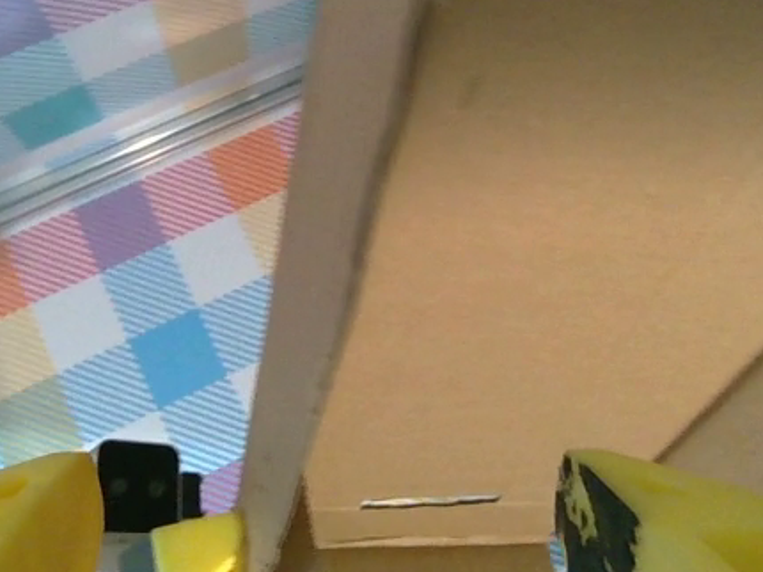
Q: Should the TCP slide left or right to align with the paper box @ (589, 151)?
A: Right
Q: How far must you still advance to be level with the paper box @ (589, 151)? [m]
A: About 0.081 m
